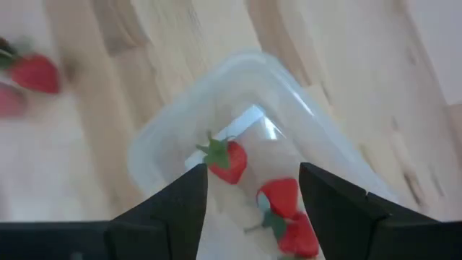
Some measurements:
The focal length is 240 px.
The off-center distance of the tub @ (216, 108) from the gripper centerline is 1 in left.
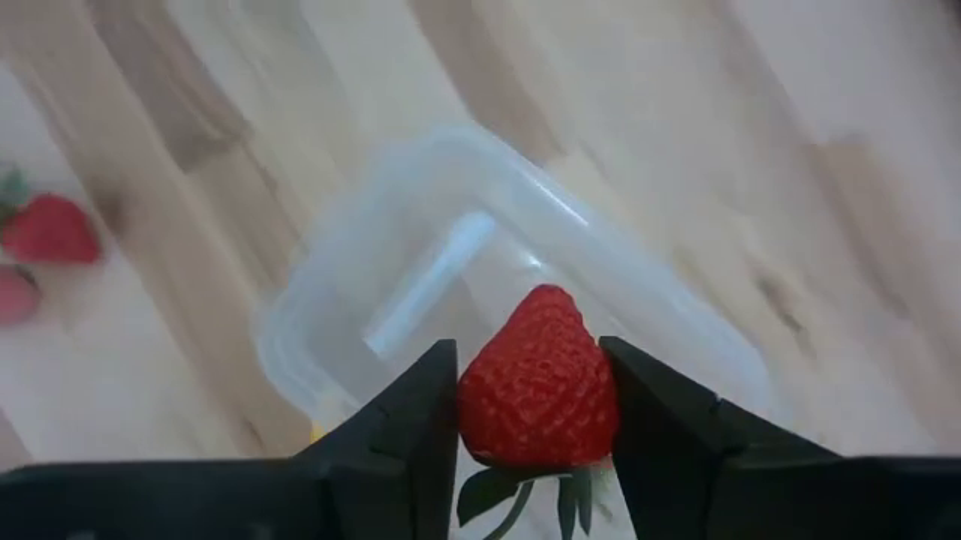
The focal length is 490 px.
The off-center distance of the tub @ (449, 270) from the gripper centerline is 1 in left.
